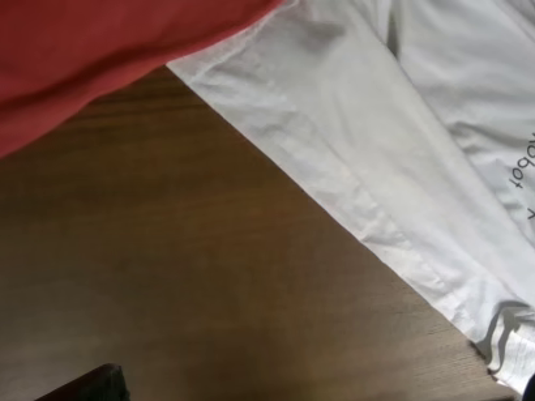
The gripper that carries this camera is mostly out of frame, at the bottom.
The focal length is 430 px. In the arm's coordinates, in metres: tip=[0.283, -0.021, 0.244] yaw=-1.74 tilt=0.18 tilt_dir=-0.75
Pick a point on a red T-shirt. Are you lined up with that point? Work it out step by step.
Red T-shirt: at (17, 59)
Going straight down, the gripper lands at: (294, 191)
Offset right in the picture ≈ -0.194 m
Offset up in the picture ≈ 0.098 m
Picture right, in the arm's axes = (cos(yaw), sin(yaw)) = (cos(-1.74), sin(-1.74)) = (-0.168, -0.986)
Picture up, in the arm's axes = (-sin(yaw), cos(yaw)) = (0.986, -0.168)
Move = offset right * picture right + offset up * picture up = -0.194 * (-0.168, -0.986) + 0.098 * (0.986, -0.168) = (0.129, 0.175) m
Goal = tip + move = (0.283, -0.021) + (0.129, 0.175) = (0.412, 0.154) m
Length of the move = sqrt(0.129^2 + 0.175^2) = 0.217 m
Lined up (within 0.02 m)? 0.217 >= 0.02, so no
